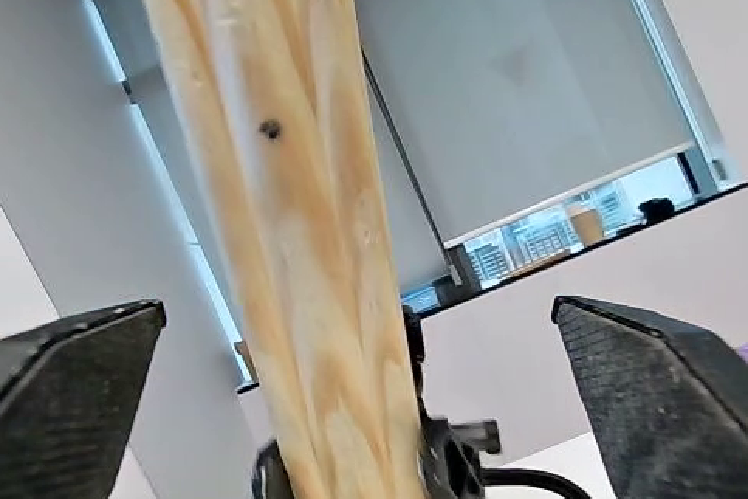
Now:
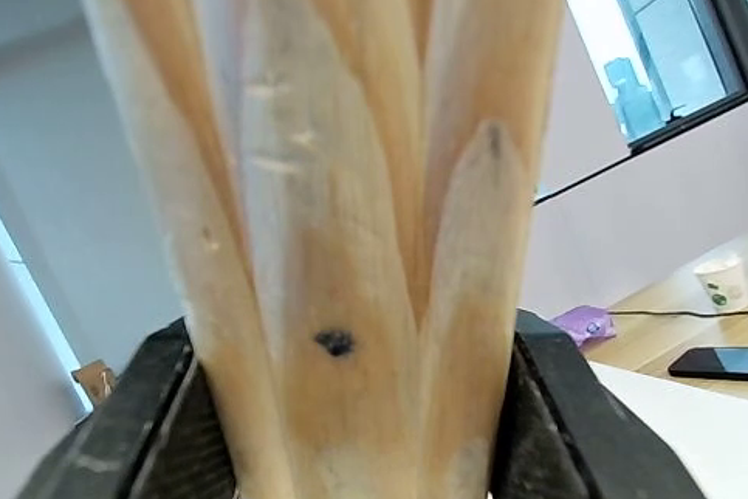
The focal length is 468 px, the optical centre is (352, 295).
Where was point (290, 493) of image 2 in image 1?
moved
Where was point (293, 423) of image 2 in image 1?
moved
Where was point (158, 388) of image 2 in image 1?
on the gripper
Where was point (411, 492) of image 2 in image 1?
moved
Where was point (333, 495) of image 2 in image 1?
moved
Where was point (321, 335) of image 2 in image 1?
moved
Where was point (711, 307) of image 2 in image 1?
out of view
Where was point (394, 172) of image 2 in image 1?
moved
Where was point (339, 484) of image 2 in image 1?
moved
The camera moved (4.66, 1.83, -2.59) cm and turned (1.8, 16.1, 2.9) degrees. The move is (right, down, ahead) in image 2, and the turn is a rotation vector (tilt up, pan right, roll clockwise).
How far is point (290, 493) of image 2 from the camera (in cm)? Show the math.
In image 1: it moved, so can't triangulate
Depth ≈ 7.6 cm
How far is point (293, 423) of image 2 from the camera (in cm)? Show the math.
In image 1: it moved, so can't triangulate
Depth ≈ 6.7 cm
